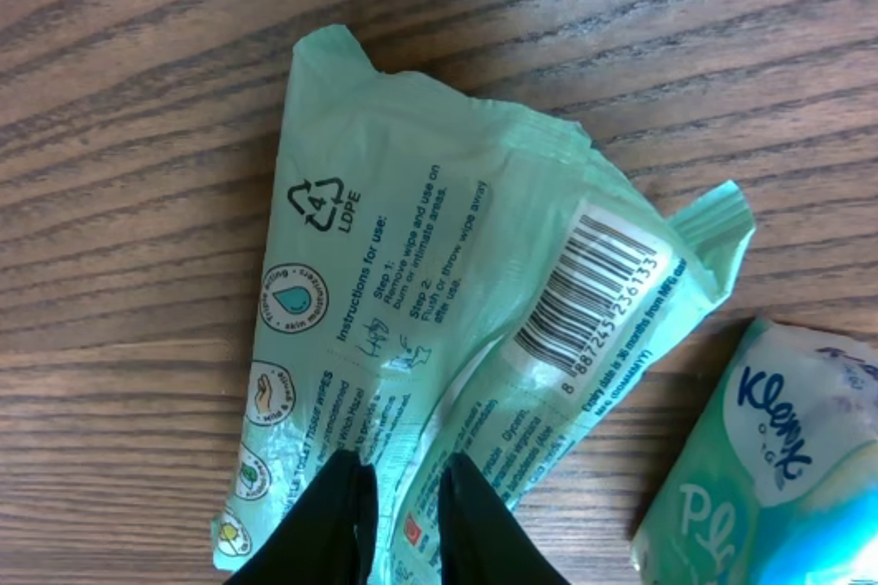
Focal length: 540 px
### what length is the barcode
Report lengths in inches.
1.0 inches

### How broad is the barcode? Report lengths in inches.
0.5 inches

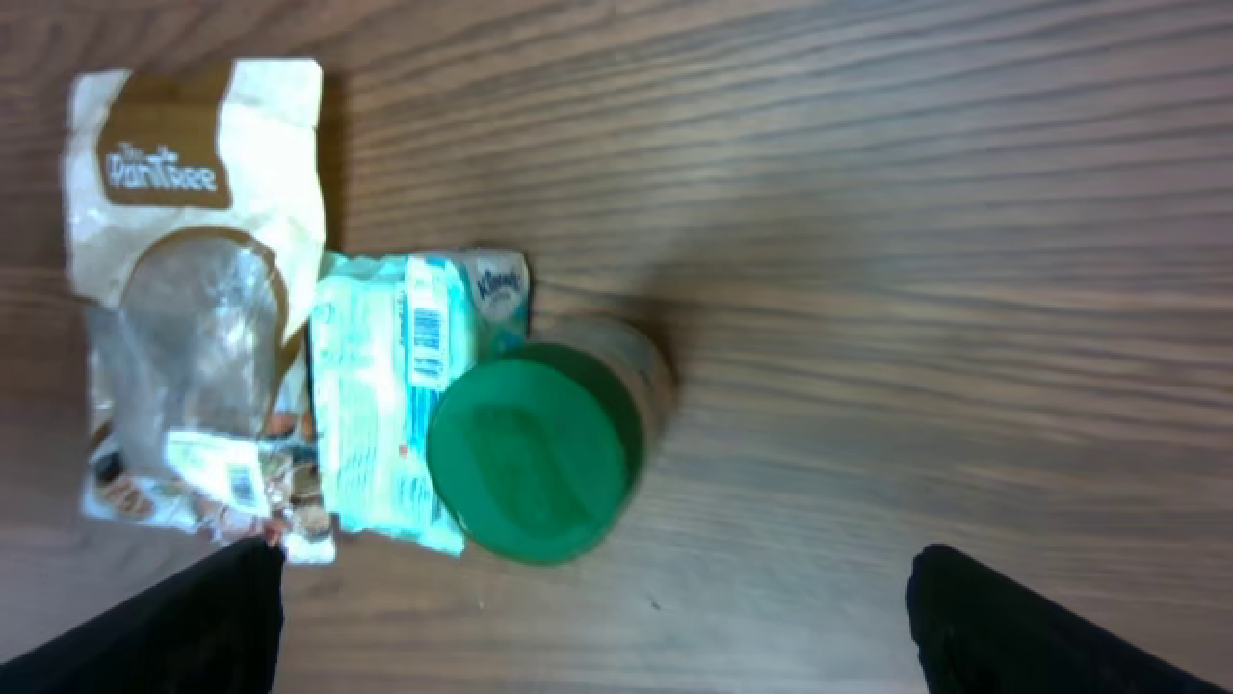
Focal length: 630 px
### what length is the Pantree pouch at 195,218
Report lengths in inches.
8.4 inches

